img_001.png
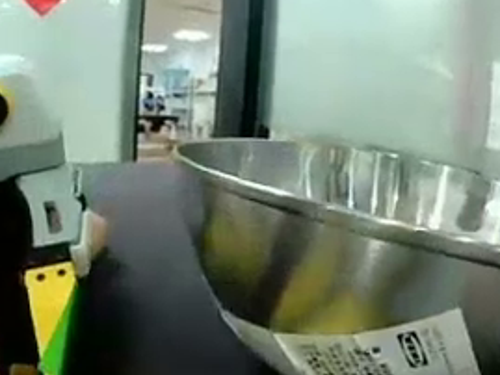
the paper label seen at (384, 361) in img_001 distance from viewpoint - 75 mm
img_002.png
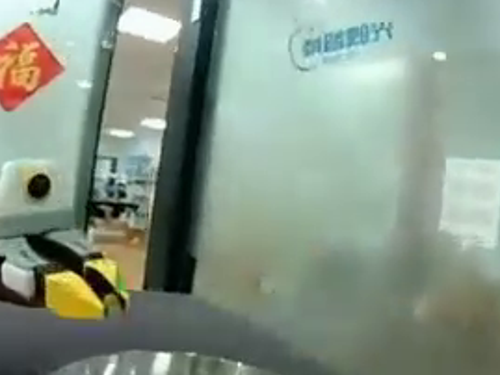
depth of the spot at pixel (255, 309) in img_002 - 759 mm
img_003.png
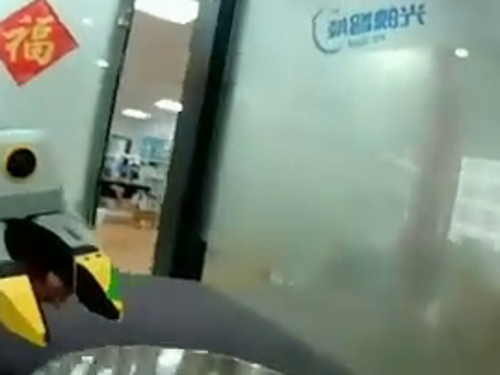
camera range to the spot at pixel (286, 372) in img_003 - 474 mm
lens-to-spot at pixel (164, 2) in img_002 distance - 1858 mm
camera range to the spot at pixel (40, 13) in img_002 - 1615 mm
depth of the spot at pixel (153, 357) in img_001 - 152 mm
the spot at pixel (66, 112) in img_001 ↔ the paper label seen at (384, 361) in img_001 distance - 1788 mm
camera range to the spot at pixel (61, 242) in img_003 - 249 mm
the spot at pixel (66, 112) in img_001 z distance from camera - 1606 mm
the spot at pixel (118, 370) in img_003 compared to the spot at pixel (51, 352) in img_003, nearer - the spot at pixel (118, 370) in img_003
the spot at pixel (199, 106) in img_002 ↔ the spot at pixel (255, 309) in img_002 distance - 519 mm
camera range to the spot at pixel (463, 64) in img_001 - 492 mm
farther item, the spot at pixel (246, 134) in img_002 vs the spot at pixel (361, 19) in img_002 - the spot at pixel (246, 134) in img_002
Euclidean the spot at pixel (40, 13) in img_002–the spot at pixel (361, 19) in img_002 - 1659 mm
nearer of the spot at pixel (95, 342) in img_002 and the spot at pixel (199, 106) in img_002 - the spot at pixel (95, 342) in img_002
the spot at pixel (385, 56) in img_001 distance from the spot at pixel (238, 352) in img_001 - 586 mm
